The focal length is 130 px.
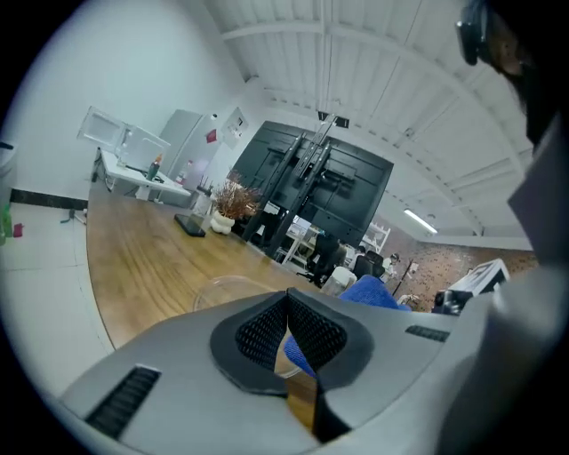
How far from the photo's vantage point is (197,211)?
0.602 meters

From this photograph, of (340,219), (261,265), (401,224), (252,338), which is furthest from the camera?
(401,224)

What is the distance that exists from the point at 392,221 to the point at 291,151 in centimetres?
410.0

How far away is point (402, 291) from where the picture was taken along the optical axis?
11.043ft

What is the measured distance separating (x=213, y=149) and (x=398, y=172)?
3422 millimetres

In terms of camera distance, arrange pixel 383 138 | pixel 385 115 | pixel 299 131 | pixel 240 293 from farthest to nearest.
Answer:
pixel 383 138
pixel 385 115
pixel 299 131
pixel 240 293

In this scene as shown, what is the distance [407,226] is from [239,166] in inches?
187.07

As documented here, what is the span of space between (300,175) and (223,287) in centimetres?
76.8

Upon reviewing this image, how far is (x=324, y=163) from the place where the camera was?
784 mm

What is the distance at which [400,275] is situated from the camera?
3.401 metres

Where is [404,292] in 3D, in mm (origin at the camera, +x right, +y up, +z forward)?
(3927, -2239, 3339)

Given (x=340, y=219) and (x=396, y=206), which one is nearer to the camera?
(x=340, y=219)

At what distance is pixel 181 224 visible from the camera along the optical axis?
1.380 feet

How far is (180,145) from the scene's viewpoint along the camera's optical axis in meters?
1.060

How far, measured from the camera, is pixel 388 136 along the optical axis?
1662mm

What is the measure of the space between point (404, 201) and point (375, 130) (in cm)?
247.4

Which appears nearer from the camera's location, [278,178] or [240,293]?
[240,293]

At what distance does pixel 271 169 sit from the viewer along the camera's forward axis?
984 mm

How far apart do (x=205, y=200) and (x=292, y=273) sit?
1.788ft

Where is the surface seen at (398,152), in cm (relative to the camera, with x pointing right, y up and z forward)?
(196.1, 127.8, 175.8)

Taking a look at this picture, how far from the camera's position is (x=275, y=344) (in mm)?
78

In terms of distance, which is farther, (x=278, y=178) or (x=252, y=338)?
(x=278, y=178)

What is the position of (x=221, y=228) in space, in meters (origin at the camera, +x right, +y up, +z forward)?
(-0.292, -0.014, 0.580)
